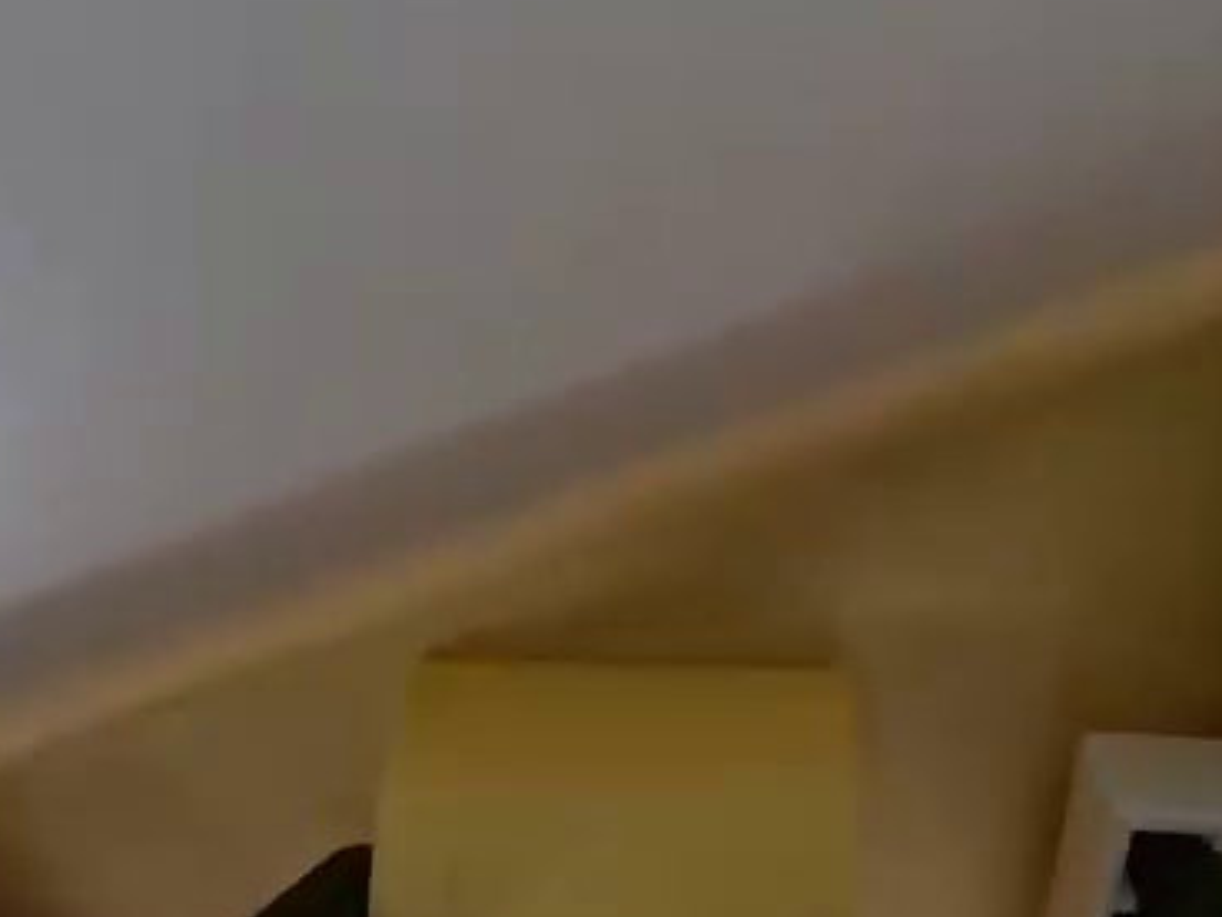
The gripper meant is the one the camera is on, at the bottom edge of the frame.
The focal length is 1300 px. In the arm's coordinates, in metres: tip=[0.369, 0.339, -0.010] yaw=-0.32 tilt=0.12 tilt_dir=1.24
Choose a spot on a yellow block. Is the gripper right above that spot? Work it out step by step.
Yellow block: at (619, 875)
Where the gripper would land: (759, 908)
Error right in the image ≈ -0.009 m
Error up in the image ≈ 0.016 m
Image right, in the arm's axes = (cos(yaw), sin(yaw)) = (cos(-0.32), sin(-0.32)) = (0.949, -0.315)
Image up, in the arm's axes = (-sin(yaw), cos(yaw)) = (0.315, 0.949)
Move = error right · image right + error up · image up = -0.009 · (0.949, -0.315) + 0.016 · (0.315, 0.949) = (-0.004, 0.018) m
Goal = tip + move = (0.369, 0.339) + (-0.004, 0.018) = (0.365, 0.357) m
Length of the move = √((-0.004)² + 0.018²) = 0.018 m
Lined up (within 0.02 m)? 0.018 < 0.02, so yes
